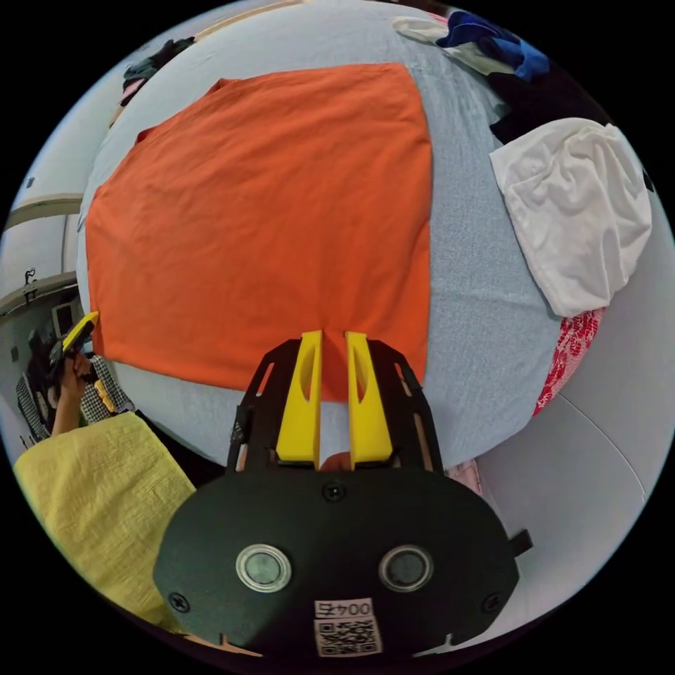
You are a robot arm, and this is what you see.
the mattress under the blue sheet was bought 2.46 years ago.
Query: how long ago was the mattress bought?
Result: it was bought 2.46 years ago.
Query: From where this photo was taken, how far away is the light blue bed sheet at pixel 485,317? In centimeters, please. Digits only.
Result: 20.2
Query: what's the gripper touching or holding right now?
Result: it looks like it's at the edge of the orange cloth, but i can't tell for sure whether it's gripping it.
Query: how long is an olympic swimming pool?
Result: an olympic swimming pool is 50 meters long.
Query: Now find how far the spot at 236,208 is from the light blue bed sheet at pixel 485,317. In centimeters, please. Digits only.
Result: 33.1
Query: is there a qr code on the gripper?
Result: yes, there's a qr code sticker on the black body of the gripper.
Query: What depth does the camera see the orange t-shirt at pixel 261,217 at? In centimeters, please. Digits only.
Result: 18.5
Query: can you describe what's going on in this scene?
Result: a black gripper with yellow fingers is reaching over a light blue covered surface with a big orange piece of fabric spread out on it. other cloth items in white, blue, black and red patterned fabric are off to the right, and there's a yellow cloth at the lower left. part of a person's arm shows at the left edge.
